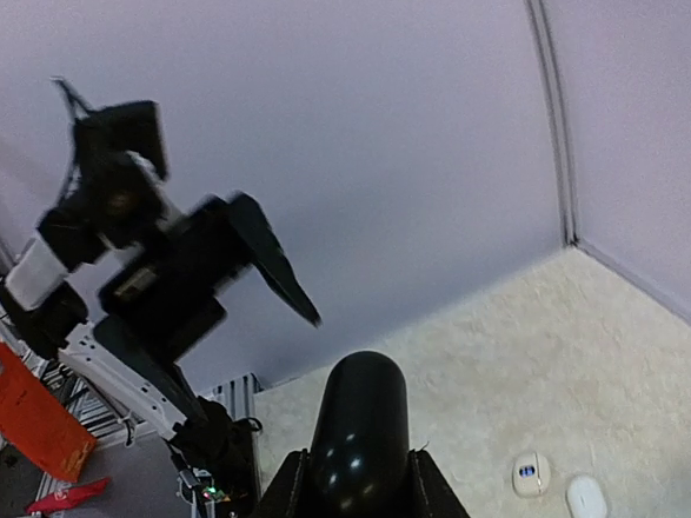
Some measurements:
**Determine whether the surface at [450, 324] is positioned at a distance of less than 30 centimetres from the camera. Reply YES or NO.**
NO

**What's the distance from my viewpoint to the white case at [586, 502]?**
About 32.8 centimetres

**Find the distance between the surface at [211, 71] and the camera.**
About 51.8 centimetres

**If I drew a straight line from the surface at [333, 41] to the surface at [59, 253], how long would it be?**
About 46.5 centimetres

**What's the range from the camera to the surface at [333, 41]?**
About 53.7 centimetres

